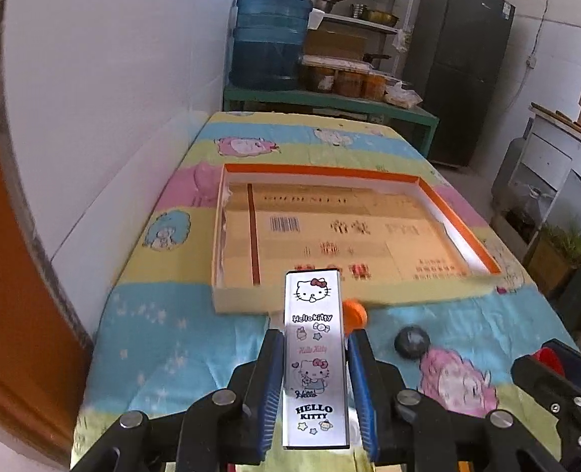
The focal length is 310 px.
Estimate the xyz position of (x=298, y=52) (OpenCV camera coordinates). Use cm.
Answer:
(1.4, -66.4, 97.9)

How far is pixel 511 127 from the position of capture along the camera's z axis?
5.763 feet

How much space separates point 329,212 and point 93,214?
0.872 feet

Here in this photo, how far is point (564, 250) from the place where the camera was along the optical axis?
970 millimetres

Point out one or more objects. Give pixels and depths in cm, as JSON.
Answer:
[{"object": "white Hello Kitty box", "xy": [315, 360], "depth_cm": 11.3}, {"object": "red cap", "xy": [548, 355], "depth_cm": 12.4}]

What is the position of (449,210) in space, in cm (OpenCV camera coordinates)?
(21.5, -3.7, 38.2)

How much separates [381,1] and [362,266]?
245.4 centimetres

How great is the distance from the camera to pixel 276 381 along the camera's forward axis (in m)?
0.095

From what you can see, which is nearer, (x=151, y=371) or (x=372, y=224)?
(x=151, y=371)

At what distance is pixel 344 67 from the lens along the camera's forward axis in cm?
101.2

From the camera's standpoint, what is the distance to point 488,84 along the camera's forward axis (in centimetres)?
172.5

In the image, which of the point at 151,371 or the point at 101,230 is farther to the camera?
the point at 101,230

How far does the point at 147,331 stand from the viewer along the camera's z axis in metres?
0.222

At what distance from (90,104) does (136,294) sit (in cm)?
17.0

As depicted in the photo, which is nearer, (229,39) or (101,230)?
(101,230)

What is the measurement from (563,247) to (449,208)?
1157mm

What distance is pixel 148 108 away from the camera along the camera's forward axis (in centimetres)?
33.2

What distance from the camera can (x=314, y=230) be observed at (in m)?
0.344
